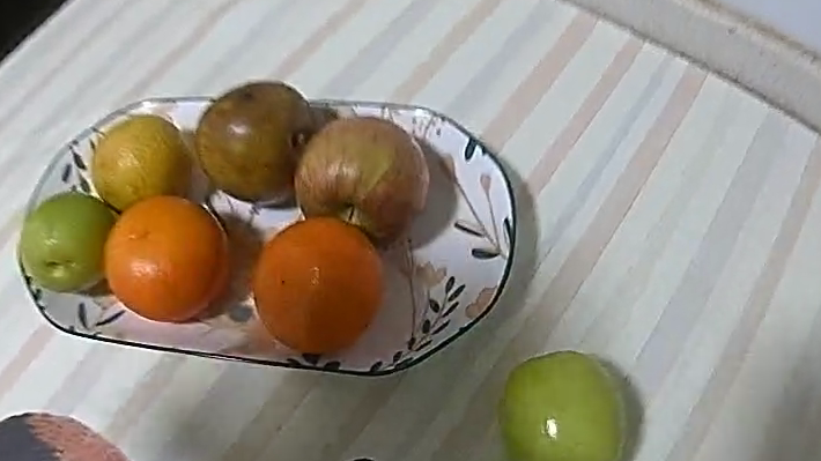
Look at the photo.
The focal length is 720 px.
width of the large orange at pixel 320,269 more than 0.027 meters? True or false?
True

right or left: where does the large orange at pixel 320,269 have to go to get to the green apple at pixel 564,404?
Right

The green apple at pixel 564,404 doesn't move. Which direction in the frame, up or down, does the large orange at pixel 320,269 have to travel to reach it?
Down

